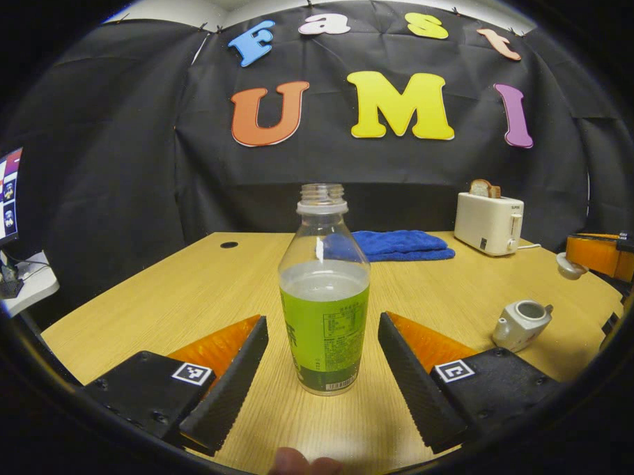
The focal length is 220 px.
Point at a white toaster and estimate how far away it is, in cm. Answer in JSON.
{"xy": [488, 223], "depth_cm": 41.9}
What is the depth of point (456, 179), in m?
0.582
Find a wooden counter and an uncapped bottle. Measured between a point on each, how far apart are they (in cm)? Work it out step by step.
Wooden counter: at (188, 287), depth ≈ 35.6 cm
Uncapped bottle: at (325, 287), depth ≈ 12.0 cm
Gap in the image plane ≈ 26.6 cm
Depth gap = 35.6 - 12.0 = 23.6 cm
Total distance = √(gap in the image plane² + depth gap²) = √(26.6² + 23.6²) = 35.6 cm
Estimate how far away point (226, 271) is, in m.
0.432
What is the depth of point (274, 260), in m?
0.500
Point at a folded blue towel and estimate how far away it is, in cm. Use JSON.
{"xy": [393, 244], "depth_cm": 49.3}
